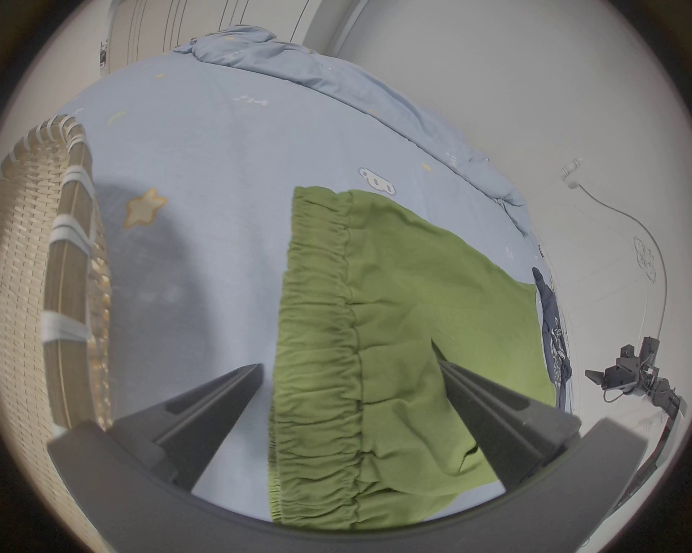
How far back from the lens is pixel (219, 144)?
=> 0.134 m.
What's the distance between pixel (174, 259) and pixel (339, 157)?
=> 0.197 m.
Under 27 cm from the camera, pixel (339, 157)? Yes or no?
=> Yes.
